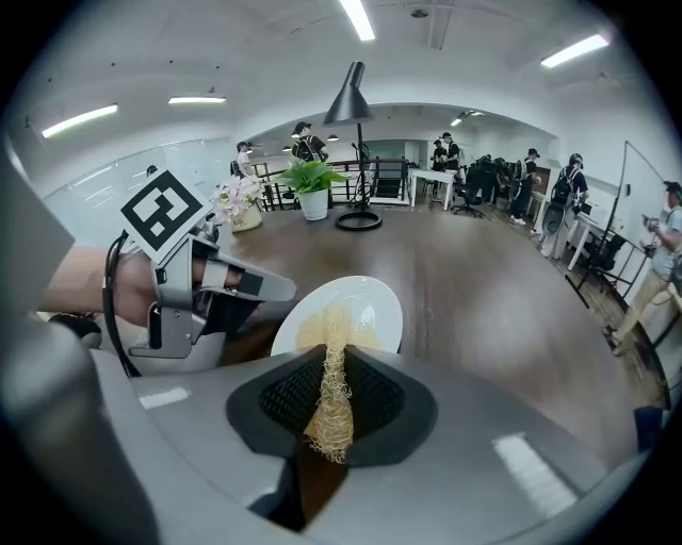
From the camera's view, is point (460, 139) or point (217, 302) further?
point (460, 139)

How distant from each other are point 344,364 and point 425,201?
4.16m

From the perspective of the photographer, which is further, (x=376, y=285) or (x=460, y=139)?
(x=460, y=139)

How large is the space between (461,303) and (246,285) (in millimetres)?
263

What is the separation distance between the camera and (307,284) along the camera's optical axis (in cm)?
25.6

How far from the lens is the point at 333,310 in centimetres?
12.6

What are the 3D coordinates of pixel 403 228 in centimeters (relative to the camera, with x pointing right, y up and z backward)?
(17.2, 11.0, -41.1)

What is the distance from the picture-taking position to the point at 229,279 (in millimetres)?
135

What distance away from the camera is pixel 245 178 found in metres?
0.47

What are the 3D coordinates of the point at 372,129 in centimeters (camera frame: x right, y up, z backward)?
(80.7, 341.0, -316.1)

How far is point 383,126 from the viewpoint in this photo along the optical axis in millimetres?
3055

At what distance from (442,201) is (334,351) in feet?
13.37

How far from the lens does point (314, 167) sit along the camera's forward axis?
1.428 feet

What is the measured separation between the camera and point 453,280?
0.23 m

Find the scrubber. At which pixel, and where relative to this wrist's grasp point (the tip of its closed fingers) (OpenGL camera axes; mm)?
[334, 345], offset (4, 2, 5)

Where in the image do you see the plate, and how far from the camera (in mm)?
(374, 300), 198 mm

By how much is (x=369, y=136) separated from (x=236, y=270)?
4.66 metres

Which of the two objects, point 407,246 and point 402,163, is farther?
point 402,163

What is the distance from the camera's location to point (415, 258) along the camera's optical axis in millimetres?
290
